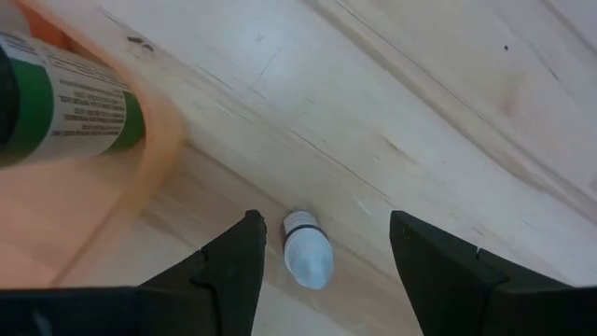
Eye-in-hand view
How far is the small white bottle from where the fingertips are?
That's about 1.3 centimetres.
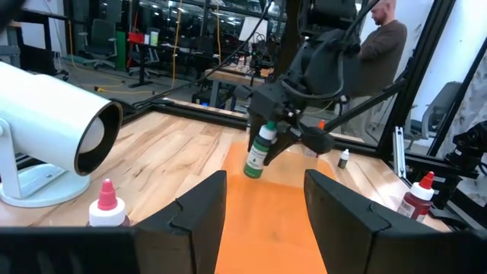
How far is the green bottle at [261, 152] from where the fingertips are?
That's about 30.9 centimetres.
